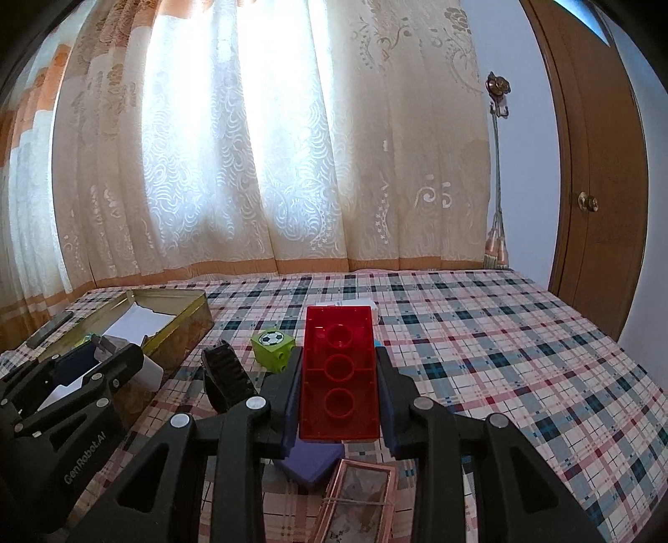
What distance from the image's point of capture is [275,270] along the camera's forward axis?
53.0 cm

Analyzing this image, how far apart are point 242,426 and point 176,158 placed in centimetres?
58.1

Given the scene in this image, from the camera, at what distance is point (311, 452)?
0.486ft

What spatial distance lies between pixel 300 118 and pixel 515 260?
2.035 ft

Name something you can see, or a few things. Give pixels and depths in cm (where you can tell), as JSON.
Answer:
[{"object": "copper-framed case", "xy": [359, 497], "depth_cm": 11.7}, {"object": "black comb", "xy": [228, 378], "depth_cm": 18.6}, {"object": "red toy brick", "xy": [339, 372], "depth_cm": 10.8}, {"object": "purple block", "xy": [313, 462], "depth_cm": 14.0}, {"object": "wooden door", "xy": [601, 188]}, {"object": "green football cube", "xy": [274, 349], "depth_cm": 24.5}]

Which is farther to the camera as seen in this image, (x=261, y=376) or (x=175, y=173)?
(x=175, y=173)

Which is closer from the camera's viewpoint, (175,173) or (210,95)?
(210,95)

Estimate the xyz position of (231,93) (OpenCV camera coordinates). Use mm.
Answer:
(-199, -365, 350)

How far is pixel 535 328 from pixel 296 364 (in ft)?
1.18

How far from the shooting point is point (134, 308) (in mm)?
362

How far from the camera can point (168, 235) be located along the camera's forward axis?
1.567 feet

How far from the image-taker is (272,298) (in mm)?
429

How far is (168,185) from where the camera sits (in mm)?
434

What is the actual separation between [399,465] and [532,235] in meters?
0.69

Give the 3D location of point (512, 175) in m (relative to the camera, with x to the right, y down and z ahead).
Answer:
(0.438, -0.279, 0.483)

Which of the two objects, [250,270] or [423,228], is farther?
[250,270]

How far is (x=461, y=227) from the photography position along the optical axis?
1.594 feet

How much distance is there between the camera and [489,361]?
0.804ft
